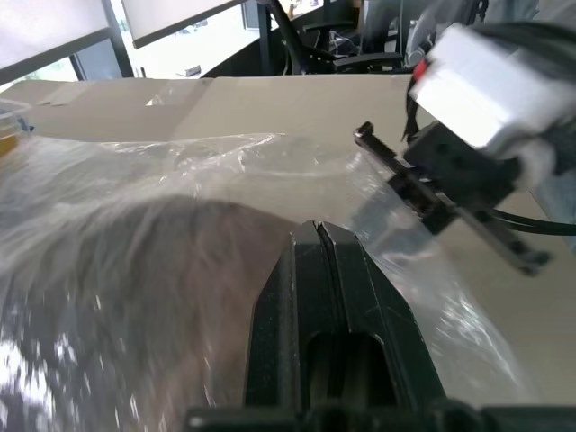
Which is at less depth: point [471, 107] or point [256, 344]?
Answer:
point [256, 344]
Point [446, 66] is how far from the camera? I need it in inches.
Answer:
4.8 in
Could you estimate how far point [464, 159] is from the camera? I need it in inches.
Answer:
5.8 in
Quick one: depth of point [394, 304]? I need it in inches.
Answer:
2.6 in
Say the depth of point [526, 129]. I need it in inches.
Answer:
4.6 in
